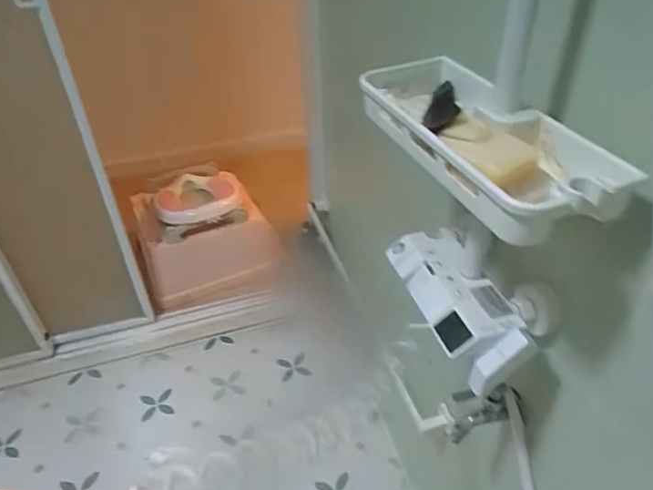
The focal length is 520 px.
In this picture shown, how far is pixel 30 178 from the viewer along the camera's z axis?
1263mm

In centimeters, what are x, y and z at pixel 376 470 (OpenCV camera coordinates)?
(12.1, 54.3, 125.0)

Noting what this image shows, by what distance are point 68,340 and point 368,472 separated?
0.949 meters

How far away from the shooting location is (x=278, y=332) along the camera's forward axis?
5.149 feet

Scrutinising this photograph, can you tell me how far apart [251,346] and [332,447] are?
38.9 cm

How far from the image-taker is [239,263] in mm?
1595

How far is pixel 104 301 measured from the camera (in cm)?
146.6

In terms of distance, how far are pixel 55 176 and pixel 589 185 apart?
125.1 centimetres

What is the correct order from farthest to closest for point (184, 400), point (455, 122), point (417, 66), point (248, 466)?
point (184, 400)
point (248, 466)
point (417, 66)
point (455, 122)

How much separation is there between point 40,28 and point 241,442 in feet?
3.474

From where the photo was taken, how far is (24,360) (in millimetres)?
1524

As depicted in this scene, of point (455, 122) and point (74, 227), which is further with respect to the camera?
point (74, 227)

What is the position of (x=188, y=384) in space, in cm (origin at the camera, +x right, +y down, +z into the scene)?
(-39.4, 39.8, 148.0)

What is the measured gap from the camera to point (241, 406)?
1433mm

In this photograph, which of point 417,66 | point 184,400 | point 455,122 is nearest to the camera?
point 455,122

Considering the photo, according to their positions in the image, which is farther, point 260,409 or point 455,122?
point 260,409

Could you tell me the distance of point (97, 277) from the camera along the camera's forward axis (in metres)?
1.431

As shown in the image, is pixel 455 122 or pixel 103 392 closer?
pixel 455 122

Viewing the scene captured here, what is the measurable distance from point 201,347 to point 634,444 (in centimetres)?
123.0

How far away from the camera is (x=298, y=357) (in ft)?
4.976

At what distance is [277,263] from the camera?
1614mm

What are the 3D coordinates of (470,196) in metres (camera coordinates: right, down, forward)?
(0.112, -0.038, 0.407)

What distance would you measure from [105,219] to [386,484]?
0.990 m
